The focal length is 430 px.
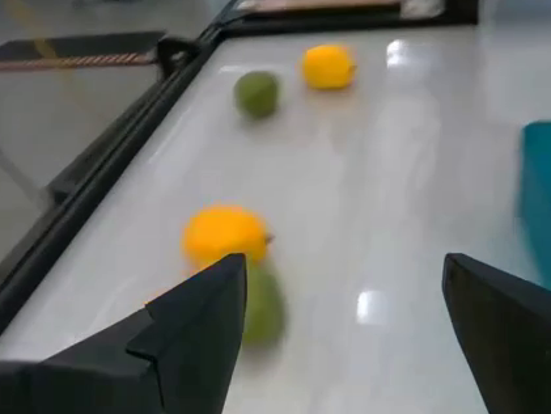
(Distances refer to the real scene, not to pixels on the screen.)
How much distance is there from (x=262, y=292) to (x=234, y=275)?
179mm

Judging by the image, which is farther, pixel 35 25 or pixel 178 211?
pixel 35 25

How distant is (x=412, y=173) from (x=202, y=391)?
1.104ft

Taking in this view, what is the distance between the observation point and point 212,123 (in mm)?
502

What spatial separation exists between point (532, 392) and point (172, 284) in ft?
0.972

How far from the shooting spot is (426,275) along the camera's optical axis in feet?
0.975

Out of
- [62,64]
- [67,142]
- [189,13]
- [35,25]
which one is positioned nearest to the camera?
[67,142]

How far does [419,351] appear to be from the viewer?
0.848ft

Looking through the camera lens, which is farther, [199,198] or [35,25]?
[35,25]

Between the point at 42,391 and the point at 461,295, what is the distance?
0.084 meters

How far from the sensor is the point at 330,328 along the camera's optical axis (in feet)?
0.928

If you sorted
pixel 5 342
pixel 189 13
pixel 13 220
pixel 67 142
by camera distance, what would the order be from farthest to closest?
pixel 189 13 → pixel 67 142 → pixel 13 220 → pixel 5 342

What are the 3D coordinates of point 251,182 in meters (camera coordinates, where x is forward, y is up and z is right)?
(0.410, 0.023, -0.022)

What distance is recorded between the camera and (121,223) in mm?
400

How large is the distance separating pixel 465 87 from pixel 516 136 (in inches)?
4.06

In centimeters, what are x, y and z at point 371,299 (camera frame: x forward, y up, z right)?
(29.3, -6.5, 6.7)

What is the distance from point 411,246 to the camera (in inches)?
12.54

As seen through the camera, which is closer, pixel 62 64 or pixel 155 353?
pixel 155 353

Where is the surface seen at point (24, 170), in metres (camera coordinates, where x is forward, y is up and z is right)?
(2.180, 0.178, -1.236)

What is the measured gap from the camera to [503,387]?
0.078 meters

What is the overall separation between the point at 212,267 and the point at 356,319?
207 mm

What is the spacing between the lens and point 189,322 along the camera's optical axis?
0.236 feet

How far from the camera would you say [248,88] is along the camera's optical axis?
1.542 ft
